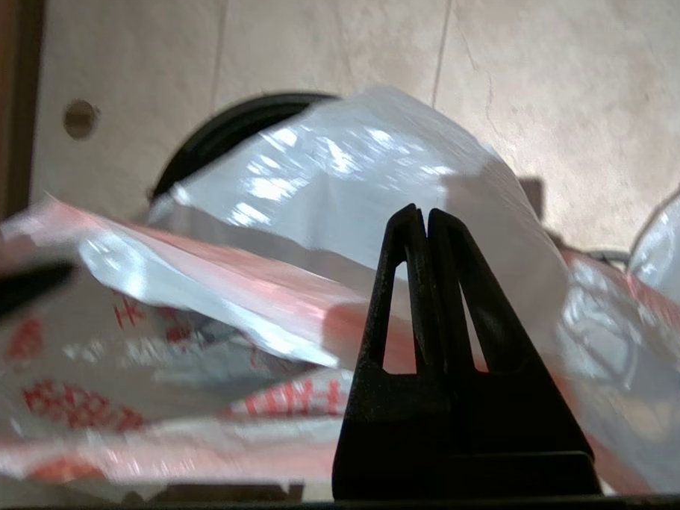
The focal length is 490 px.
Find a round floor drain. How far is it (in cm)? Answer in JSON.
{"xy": [81, 113], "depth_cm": 71.6}
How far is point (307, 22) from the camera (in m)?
0.62
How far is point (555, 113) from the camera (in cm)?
55.3
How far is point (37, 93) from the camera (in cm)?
73.2
